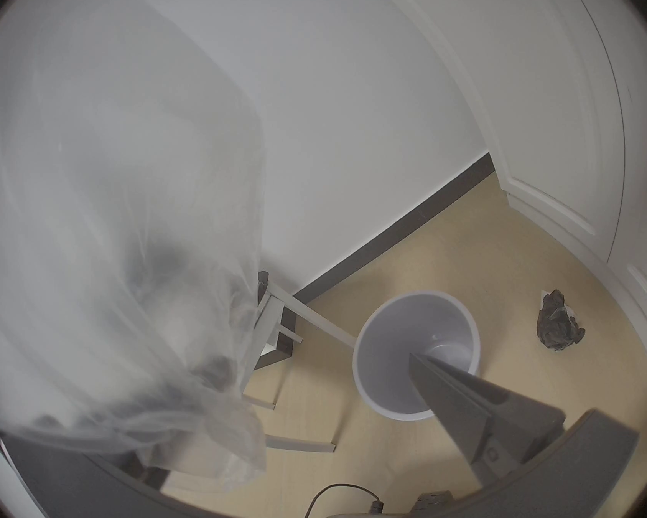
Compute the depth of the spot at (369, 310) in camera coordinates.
73.2 cm
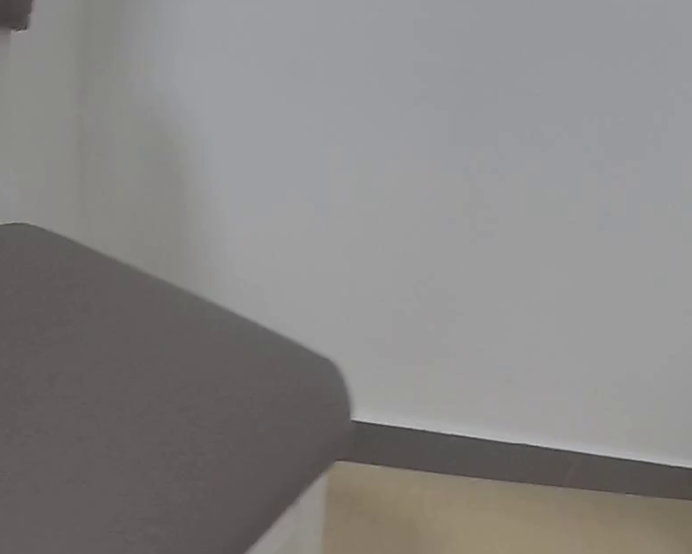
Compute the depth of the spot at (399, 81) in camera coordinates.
52.3 cm
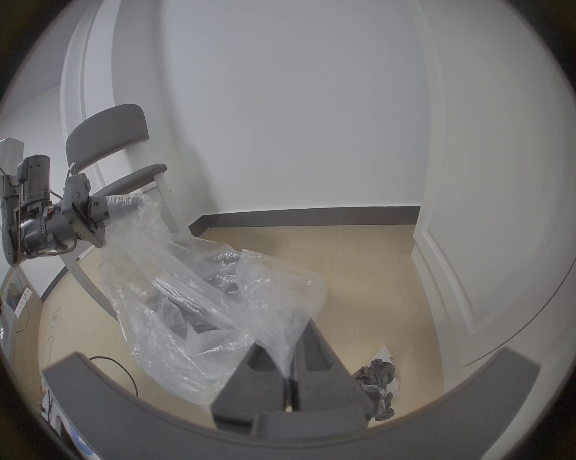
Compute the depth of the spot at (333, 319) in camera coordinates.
36.0 cm
